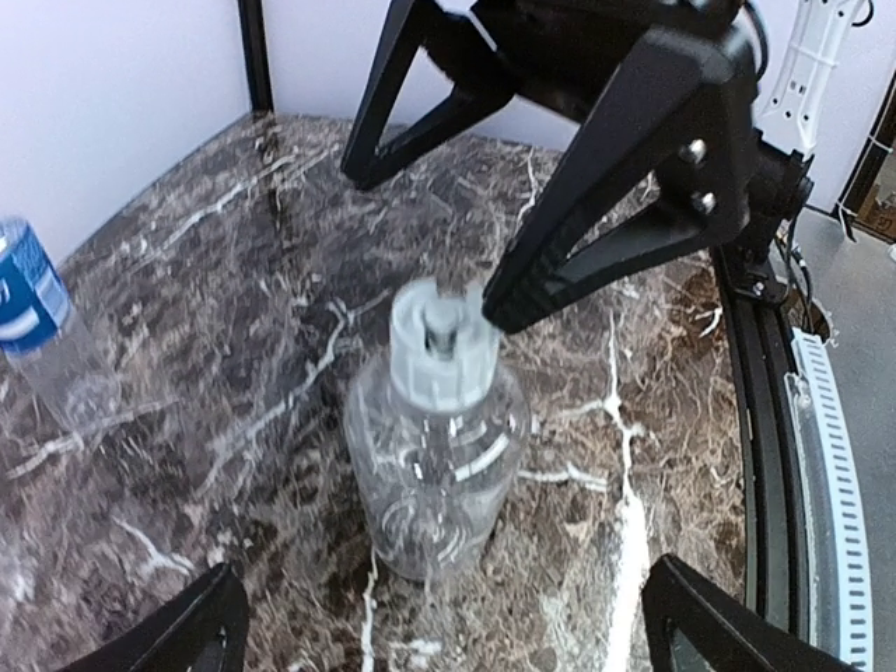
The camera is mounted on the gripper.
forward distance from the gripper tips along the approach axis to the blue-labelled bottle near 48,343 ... 15.4 cm
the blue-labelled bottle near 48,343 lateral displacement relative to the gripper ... 25.4 cm left
